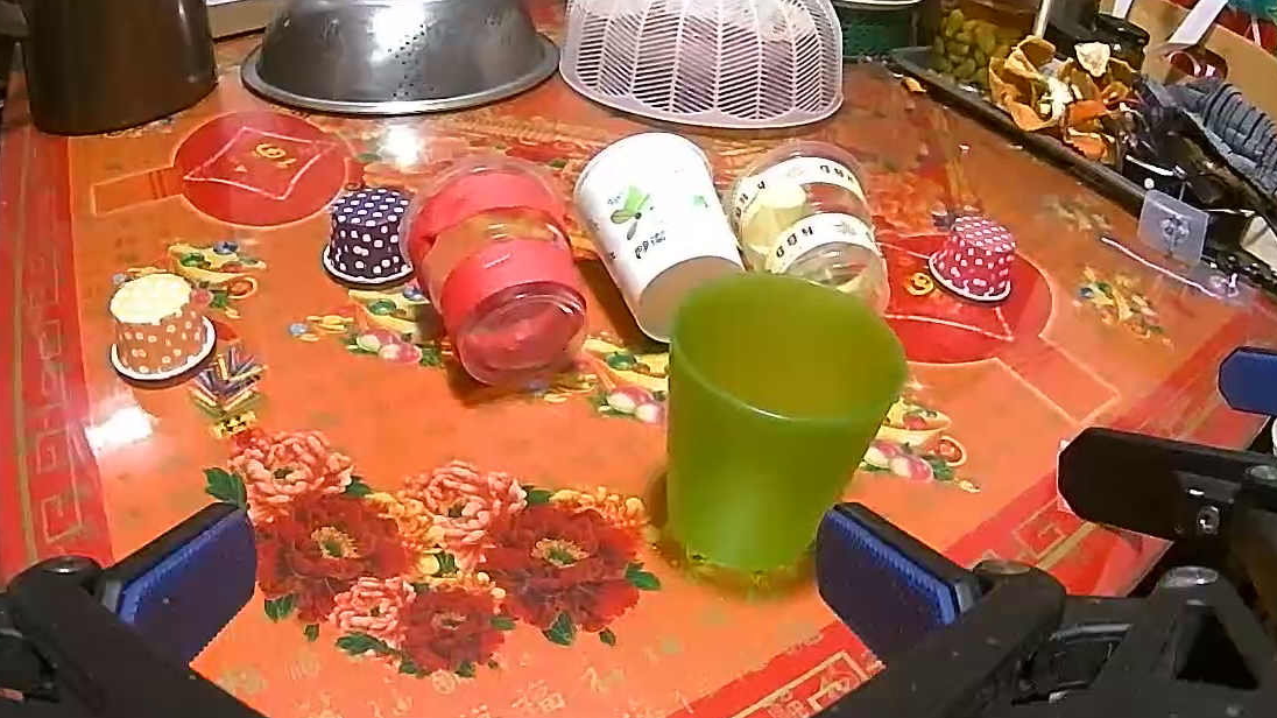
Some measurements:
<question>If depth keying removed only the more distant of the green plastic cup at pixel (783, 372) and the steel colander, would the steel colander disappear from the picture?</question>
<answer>yes</answer>
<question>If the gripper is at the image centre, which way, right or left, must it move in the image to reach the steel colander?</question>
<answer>left</answer>
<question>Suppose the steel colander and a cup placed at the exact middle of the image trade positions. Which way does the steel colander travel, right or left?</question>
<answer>right</answer>
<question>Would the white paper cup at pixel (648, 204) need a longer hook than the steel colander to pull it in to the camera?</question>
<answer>no</answer>
